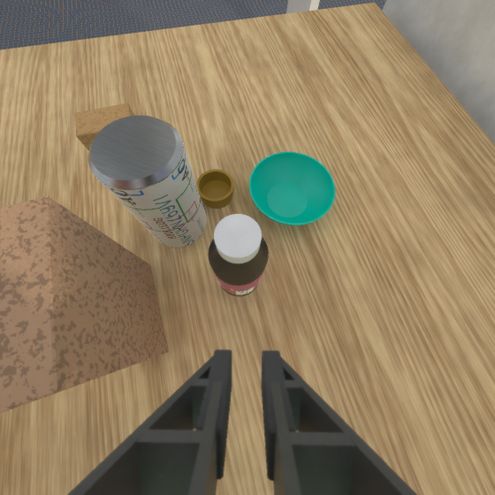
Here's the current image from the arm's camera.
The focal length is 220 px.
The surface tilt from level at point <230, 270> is 65°.
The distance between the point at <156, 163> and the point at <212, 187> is 134 mm.
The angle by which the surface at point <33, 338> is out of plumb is 90°.
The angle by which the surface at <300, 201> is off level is 0°.
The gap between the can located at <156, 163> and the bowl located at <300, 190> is 55 mm.
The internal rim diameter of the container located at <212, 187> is 39 mm.
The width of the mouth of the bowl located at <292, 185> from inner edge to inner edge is 96 mm.
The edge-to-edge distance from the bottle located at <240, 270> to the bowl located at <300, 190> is 42 mm.
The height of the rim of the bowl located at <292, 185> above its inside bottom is 29 mm.
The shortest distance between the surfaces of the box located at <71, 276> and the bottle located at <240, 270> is 68 mm.
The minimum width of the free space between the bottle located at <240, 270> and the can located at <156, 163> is 41 mm.
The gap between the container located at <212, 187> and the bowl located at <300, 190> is 21 mm.
